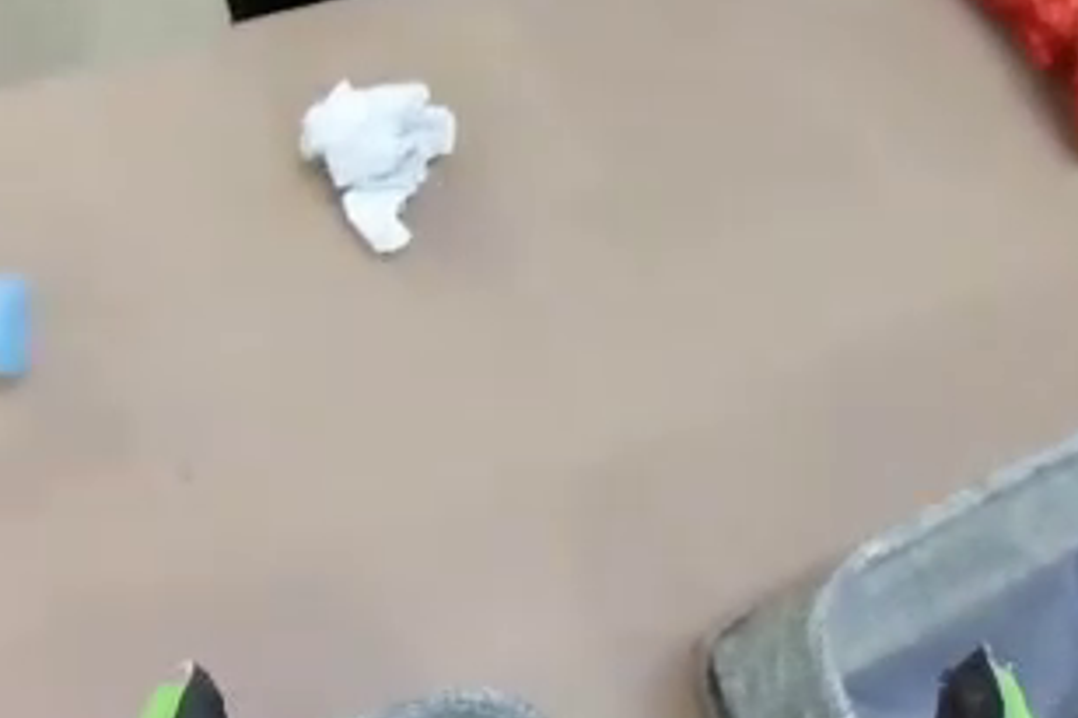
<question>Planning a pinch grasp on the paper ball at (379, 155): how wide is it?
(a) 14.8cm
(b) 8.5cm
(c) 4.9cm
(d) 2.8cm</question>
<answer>(c)</answer>
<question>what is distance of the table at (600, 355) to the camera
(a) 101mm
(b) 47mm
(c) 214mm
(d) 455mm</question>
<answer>(d)</answer>
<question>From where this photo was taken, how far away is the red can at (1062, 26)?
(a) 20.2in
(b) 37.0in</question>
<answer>(a)</answer>
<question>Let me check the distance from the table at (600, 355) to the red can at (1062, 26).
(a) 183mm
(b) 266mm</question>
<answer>(b)</answer>
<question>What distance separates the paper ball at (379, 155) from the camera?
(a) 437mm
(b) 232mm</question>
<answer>(a)</answer>
